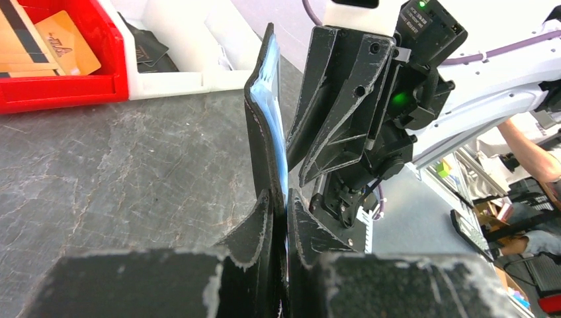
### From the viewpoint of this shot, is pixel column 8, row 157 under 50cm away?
Yes.

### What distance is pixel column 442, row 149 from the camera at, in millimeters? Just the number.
753

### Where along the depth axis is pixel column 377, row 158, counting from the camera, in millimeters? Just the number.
446

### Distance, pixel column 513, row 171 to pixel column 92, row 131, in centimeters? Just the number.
154.0

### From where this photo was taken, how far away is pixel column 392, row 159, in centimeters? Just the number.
43.9

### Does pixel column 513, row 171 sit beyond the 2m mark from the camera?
No.

